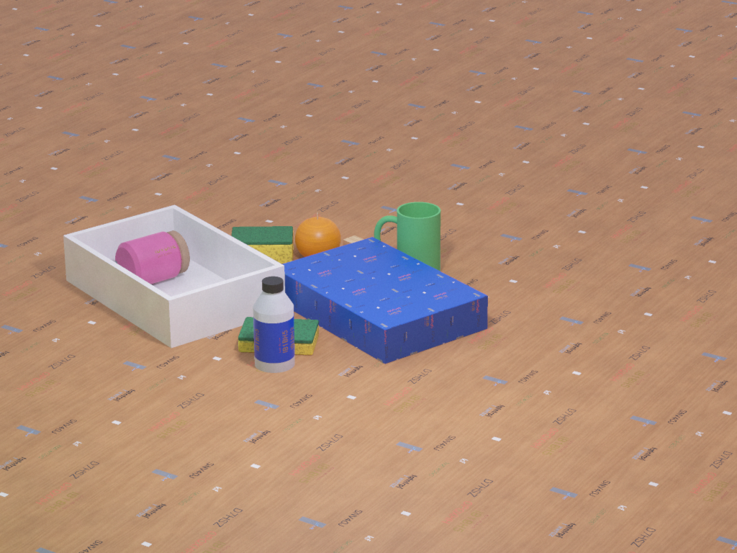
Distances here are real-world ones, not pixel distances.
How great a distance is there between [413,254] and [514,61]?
1.075m

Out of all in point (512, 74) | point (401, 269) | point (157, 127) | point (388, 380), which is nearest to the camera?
point (388, 380)

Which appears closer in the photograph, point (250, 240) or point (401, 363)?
point (401, 363)

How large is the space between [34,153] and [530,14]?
1.232 m

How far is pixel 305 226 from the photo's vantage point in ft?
11.054

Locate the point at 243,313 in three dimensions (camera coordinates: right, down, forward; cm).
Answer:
(-18.3, 5.4, 317.6)

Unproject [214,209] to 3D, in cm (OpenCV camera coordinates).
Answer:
(-25.5, -11.0, 359.1)

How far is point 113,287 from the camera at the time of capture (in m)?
3.213

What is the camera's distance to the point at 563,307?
3231 millimetres

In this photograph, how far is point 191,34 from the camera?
4.461 m

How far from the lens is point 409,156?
3810 mm

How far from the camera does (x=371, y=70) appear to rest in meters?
4.238

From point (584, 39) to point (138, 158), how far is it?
1.069 m

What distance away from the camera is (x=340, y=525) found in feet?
8.718

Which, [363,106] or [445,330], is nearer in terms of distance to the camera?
[445,330]

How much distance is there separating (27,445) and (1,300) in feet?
1.536

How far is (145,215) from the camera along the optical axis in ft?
11.070
